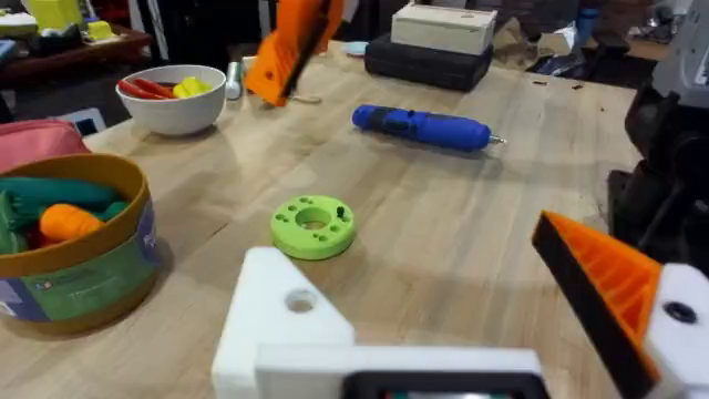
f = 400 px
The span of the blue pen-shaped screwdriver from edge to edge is 42 mm.
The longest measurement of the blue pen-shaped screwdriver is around 234 mm.
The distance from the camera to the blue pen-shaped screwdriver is 580 mm.
